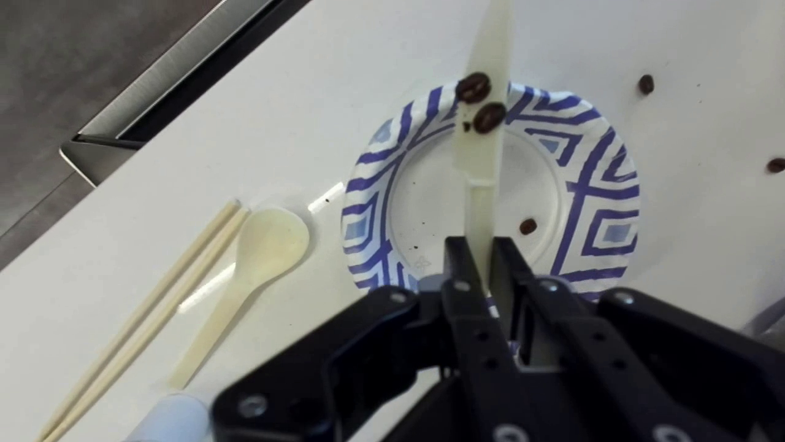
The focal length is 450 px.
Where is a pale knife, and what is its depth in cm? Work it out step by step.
Position in the image: (478, 153)
Edge pixels: (456, 144), (502, 146)
Size in pixels = sqrt((502 - 456)^2 + (146 - 144)^2) = 46 px
Physical size: about 1.6 cm
Distance from the camera = focal length * physical size / size in pixels = 450 * 1.6 / 46 = 15.7 cm
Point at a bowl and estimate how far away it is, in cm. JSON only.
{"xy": [368, 184], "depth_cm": 21.7}
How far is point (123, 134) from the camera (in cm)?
29.2
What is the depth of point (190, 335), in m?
0.280
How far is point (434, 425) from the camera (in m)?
0.082
